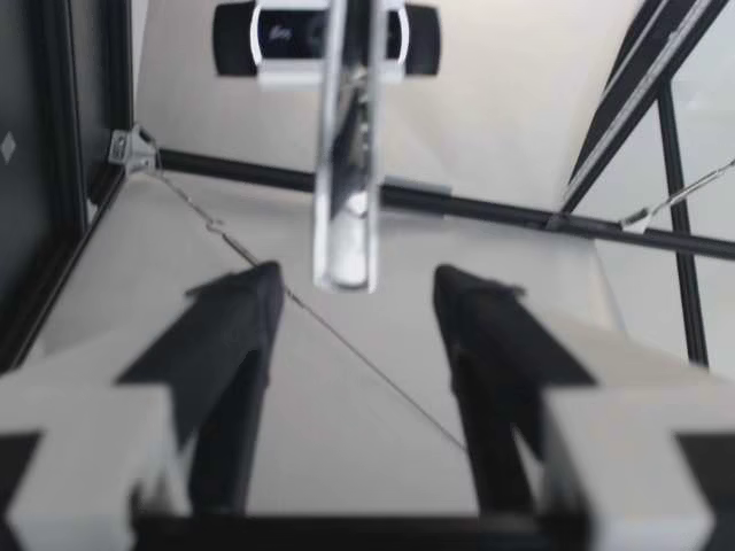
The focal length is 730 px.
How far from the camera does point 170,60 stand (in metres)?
0.90

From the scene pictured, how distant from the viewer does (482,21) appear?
0.89 metres

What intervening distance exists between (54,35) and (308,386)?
37.5 centimetres

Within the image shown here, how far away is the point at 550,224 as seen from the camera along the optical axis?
0.98m

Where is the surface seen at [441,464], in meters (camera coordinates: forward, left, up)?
(0.670, -0.071, -0.164)

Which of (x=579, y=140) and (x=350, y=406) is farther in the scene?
(x=579, y=140)

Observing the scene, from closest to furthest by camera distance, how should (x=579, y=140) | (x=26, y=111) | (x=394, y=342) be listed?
(x=26, y=111) < (x=394, y=342) < (x=579, y=140)

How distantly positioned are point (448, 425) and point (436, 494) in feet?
0.27

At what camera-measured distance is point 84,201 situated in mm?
707

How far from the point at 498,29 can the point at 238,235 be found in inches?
16.05

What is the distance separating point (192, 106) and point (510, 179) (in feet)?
1.42

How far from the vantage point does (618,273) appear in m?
0.99

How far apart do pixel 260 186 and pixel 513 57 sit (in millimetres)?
356

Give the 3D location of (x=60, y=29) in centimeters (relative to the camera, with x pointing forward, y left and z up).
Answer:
(59.2, 24.6, 20.8)

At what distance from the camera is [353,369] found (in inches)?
28.70

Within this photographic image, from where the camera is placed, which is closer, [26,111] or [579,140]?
[26,111]

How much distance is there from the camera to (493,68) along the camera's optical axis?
0.92 metres

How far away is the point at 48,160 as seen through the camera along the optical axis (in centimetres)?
65.2

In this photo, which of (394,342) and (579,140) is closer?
(394,342)

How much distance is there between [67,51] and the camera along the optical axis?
60.5cm

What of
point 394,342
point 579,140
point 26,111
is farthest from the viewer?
point 579,140

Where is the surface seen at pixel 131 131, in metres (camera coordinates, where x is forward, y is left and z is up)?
(0.848, 0.269, 0.179)

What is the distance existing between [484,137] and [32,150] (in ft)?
1.88
